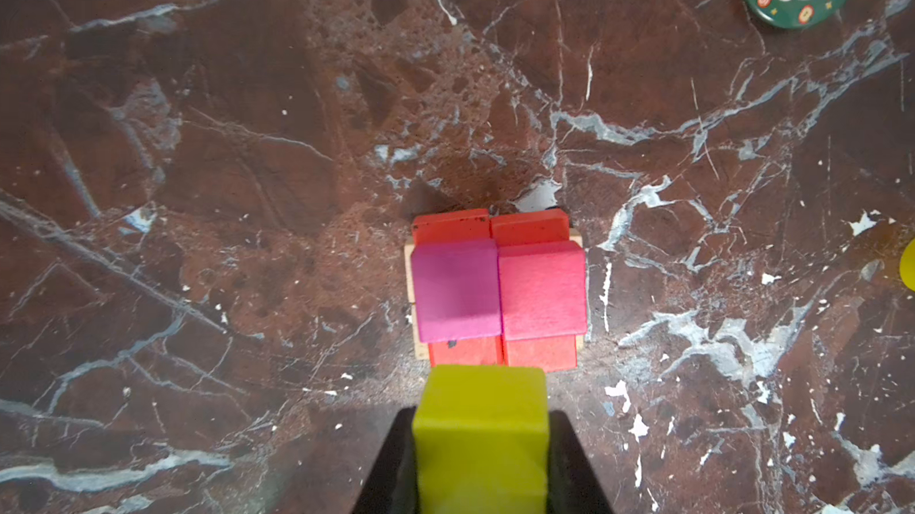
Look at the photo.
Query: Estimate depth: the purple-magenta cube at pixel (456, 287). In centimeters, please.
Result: about 13.5 centimeters
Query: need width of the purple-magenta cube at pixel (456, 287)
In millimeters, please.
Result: about 29 millimeters
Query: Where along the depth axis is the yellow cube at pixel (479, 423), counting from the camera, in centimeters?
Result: about 8.1 centimeters
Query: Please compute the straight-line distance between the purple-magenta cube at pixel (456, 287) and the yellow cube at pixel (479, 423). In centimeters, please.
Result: about 5.7 centimeters
